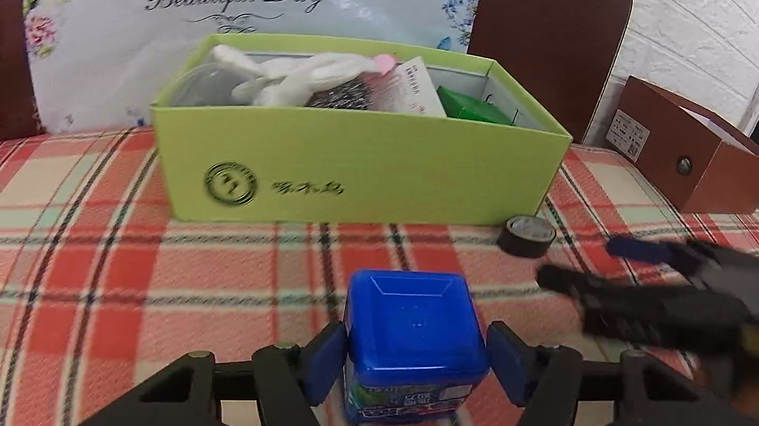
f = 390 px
Would a person carrying the blue square container near (x=415, y=341) over to the brown box near (x=697, y=156) have to move it toward the right or the left side of the photo?
[a] right
[b] left
a
In this photo, with respect to the brown box near (x=697, y=156), does the white glove near (x=286, y=75) appear left or right?
[a] left
[b] right
a
To get to the green packet near (x=470, y=109) in this view, which way must the brown box near (x=697, y=156) slide, left or right?
[a] left
[b] right
a
right or left: where does the brown box near (x=697, y=156) have to go to get to the green box near (x=365, y=162)?
[a] right
[b] left
b
Should the white glove near (x=286, y=75) go down or up in the frame in order to reach the blue square container near (x=415, y=341)?
[a] up
[b] down
b
To get the brown box near (x=697, y=156) onto the blue square container near (x=415, y=341), is the required image direction down or up?
[a] up
[b] down
b
If the robot picked up the green box near (x=365, y=162) and carried it to the brown box near (x=697, y=156), would that object end up farther from the camera or closer to it than where it started?
[a] farther
[b] closer
a
Is the blue square container near (x=415, y=341) less broad than 2.4 centimetres?
[a] Yes
[b] No
b
